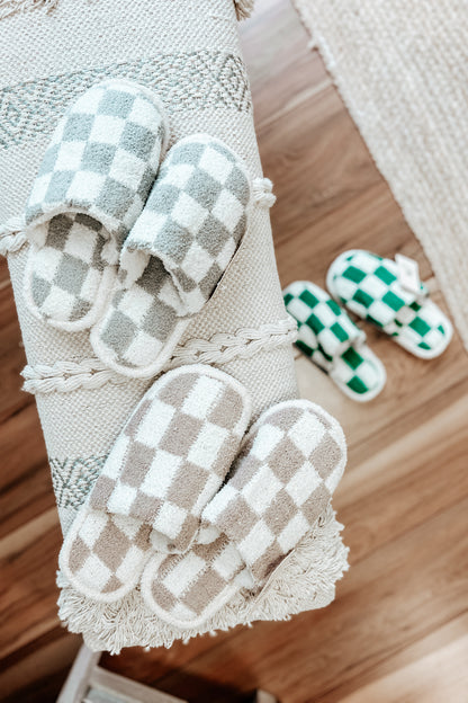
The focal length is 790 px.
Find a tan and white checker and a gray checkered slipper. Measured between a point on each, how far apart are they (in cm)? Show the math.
Tan and white checker: at (158, 479), depth ≈ 80.2 cm
Gray checkered slipper: at (90, 201), depth ≈ 75.8 cm
Difference in the image plane ≈ 28.0 cm
Depth difference = 80.2 − 75.8 = 4.4 cm
Total distance = √(difference in the image plane² + depth difference²) = √(28.0² + 4.4²) = 28.3 cm
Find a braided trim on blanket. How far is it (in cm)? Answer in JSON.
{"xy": [181, 357], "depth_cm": 84.0}
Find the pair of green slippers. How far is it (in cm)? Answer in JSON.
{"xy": [371, 305], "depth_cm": 113.3}
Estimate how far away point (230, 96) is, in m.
0.838
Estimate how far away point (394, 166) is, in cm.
115.8
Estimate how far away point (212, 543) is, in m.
0.830
